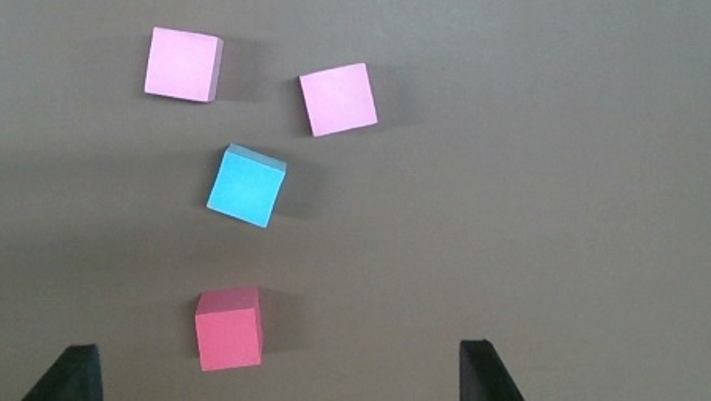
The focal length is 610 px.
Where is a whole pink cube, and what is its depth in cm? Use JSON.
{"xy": [338, 93], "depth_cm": 57.7}
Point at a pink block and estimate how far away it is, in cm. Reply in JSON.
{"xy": [229, 322], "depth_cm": 59.2}
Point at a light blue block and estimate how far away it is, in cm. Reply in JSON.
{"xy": [249, 177], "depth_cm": 58.5}
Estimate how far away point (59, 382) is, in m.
0.13
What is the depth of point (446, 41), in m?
0.63
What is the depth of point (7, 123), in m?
0.63
